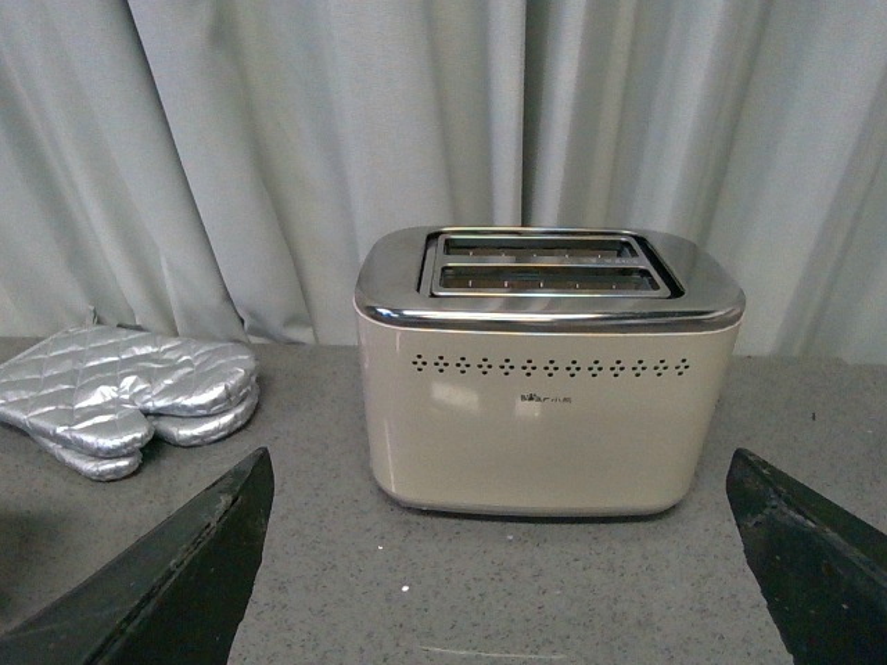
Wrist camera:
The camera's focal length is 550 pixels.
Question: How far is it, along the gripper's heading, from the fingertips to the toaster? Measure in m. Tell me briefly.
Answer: 0.207 m ahead.

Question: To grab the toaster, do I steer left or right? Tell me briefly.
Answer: Should be right.

